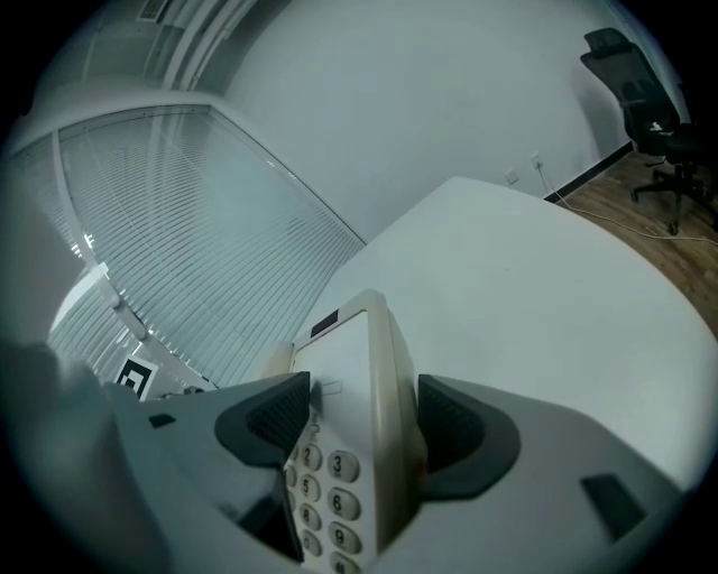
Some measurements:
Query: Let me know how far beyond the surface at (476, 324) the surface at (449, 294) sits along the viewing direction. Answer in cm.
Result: 4.8 cm.
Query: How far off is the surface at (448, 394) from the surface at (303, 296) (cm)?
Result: 61.3 cm.
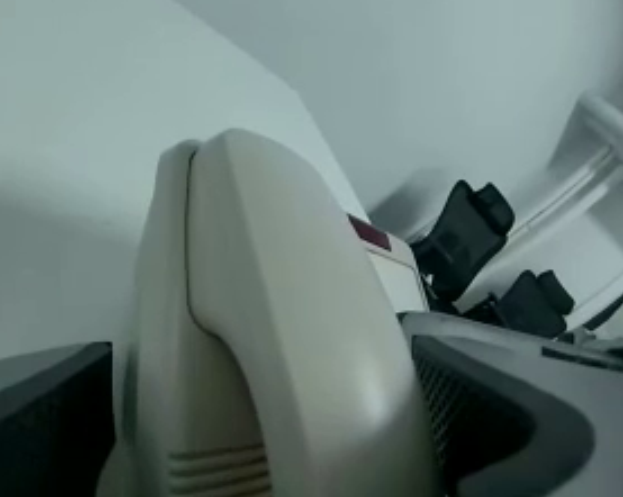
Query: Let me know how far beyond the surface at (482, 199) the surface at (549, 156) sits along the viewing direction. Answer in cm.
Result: 44.6 cm.
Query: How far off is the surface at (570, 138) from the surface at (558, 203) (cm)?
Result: 51.7 cm.
